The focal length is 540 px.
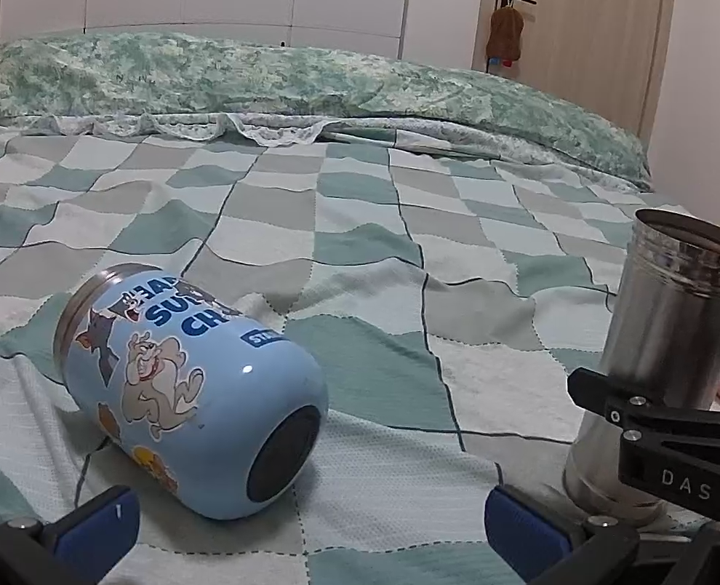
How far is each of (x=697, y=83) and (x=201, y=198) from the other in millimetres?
2302

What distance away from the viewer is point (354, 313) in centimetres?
39.6

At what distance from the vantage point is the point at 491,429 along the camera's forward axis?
296mm

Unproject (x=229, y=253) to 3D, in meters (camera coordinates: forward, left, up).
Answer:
(0.466, 0.113, 0.035)

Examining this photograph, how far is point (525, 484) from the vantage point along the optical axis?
0.253 m

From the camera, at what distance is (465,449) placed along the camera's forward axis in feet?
0.915

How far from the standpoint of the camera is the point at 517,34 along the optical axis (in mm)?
2021

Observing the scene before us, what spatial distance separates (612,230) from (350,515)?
2.204 feet

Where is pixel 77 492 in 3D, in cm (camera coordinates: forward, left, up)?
(19.9, 12.1, -8.4)

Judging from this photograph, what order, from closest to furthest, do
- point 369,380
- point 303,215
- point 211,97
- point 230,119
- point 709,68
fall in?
point 369,380 < point 303,215 < point 230,119 < point 211,97 < point 709,68

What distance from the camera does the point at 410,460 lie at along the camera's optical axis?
0.261 meters

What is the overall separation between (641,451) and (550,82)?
2329 millimetres

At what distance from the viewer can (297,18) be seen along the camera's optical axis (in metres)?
1.970

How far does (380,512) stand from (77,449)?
0.477ft

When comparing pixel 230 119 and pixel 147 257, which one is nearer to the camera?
pixel 147 257

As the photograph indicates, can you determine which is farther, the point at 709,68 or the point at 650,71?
the point at 650,71

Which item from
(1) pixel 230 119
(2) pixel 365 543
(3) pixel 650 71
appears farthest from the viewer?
(3) pixel 650 71

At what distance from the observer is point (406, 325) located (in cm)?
39.4

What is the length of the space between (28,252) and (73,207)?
0.430 ft

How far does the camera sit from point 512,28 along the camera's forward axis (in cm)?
200.9

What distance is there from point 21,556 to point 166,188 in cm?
59.6

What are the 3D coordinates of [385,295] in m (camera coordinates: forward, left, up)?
(0.429, -0.020, -0.002)

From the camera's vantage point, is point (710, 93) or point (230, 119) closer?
point (230, 119)
